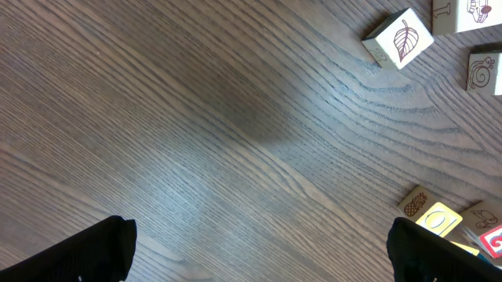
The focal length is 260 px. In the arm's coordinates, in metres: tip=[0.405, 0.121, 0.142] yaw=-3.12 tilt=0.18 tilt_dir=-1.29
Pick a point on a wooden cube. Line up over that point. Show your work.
Wooden cube: pixel (400, 38)
Where the gripper would land: (258, 135)
Gap right in the picture ~ 0.099 m
Gap up in the picture ~ 0.081 m
Picture right, in the arm's axes = (cos(yaw), sin(yaw)) = (cos(-3.12), sin(-3.12)) = (-1.000, -0.022)
Picture up, in the arm's axes = (-sin(yaw), cos(yaw)) = (0.022, -1.000)
Move = gap right * picture right + gap up * picture up = 0.099 * (-1.000, -0.022) + 0.081 * (0.022, -1.000) = (-0.097, -0.083) m
Target = tip + move = (0.405, 0.121) + (-0.097, -0.083) = (0.308, 0.038) m
Distance to move = sqrt((-0.097)**2 + (-0.083)**2) = 0.128 m
Lined up before moving (within 0.02 m)? 0.128 >= 0.02, so no
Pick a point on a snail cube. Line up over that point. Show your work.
Snail cube: pixel (485, 66)
Where the gripper would land: (258, 135)
Gap right in the picture ~ 0.169 m
Gap up in the picture ~ 0.063 m
Picture right, in the arm's axes = (cos(yaw), sin(yaw)) = (cos(-3.12), sin(-3.12)) = (-1.000, -0.022)
Picture up, in the arm's axes = (-sin(yaw), cos(yaw)) = (0.022, -1.000)
Move = gap right * picture right + gap up * picture up = 0.169 * (-1.000, -0.022) + 0.063 * (0.022, -1.000) = (-0.168, -0.067) m
Target = tip + move = (0.405, 0.121) + (-0.168, -0.067) = (0.237, 0.054) m
Distance to move = sqrt((-0.168)**2 + (-0.067)**2) = 0.181 m
Lined up before moving (within 0.02 m)? 0.181 >= 0.02, so no
